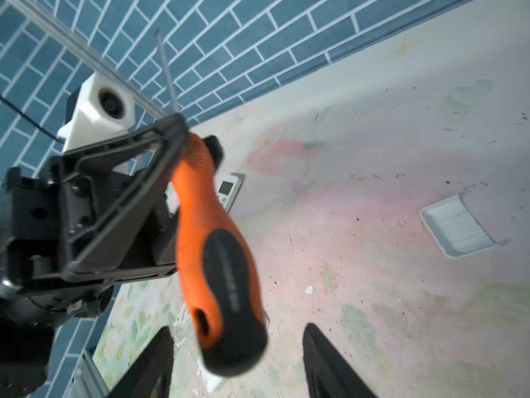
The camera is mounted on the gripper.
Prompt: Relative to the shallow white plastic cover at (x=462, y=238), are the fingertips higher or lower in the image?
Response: Lower.

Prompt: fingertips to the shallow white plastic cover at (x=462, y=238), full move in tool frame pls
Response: Right 22.4 cm / down 3.4 cm / forward 11.9 cm.

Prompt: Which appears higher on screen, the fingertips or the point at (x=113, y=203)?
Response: The point at (x=113, y=203).

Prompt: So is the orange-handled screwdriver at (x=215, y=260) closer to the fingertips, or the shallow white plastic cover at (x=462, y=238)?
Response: The orange-handled screwdriver.

